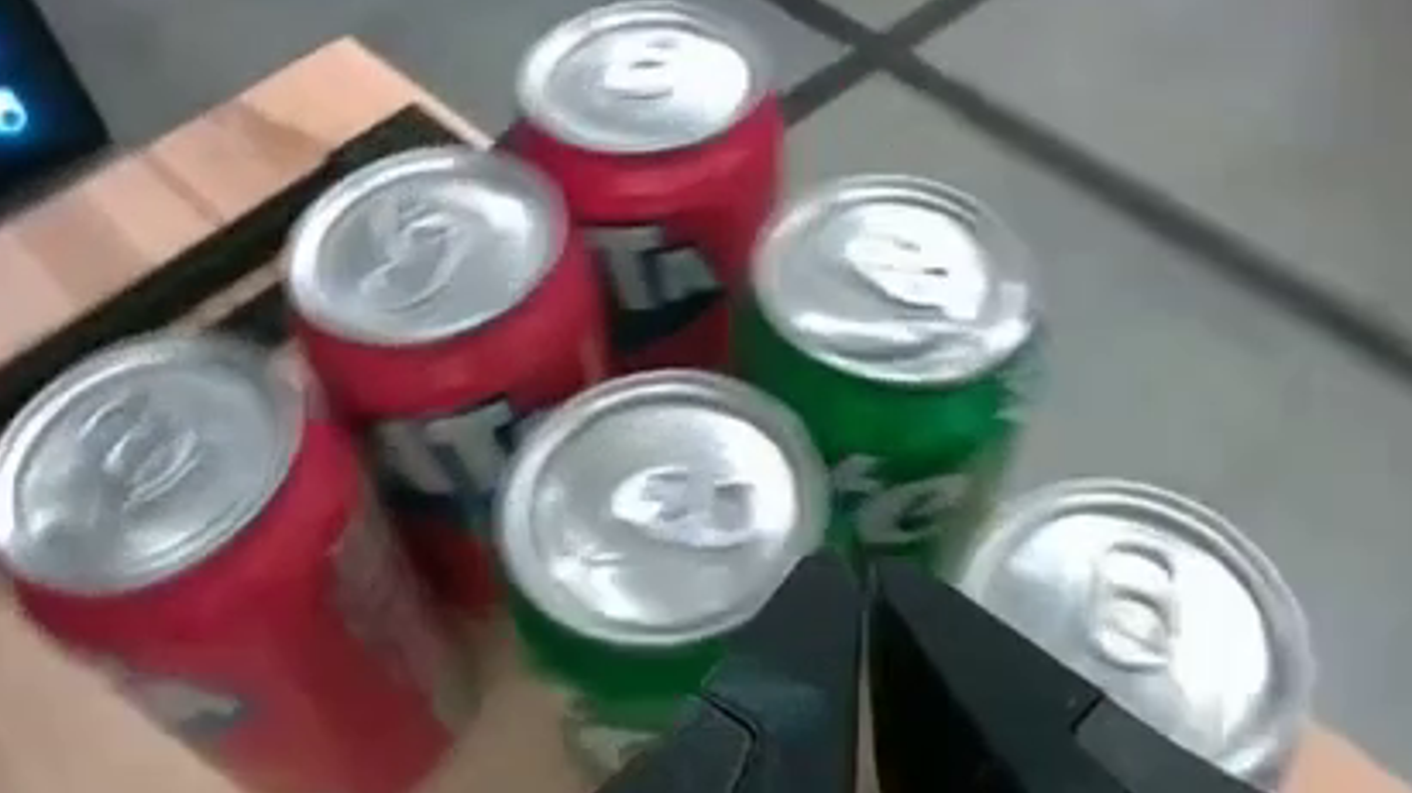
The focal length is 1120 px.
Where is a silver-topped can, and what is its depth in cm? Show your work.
Location: (1114, 571)
Opposite edges: (1013, 499), (1307, 708)
Size in the image = √((1307 - 1013)² + (708 - 499)²) = 361 px
Physical size ≈ 5.6 cm
Distance = focal length × physical size / size in the image = 1120 × 5.6 / 361 = 17.4 cm
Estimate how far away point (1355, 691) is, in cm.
131.0
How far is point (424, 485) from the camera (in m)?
0.242
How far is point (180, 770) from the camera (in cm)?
43.6
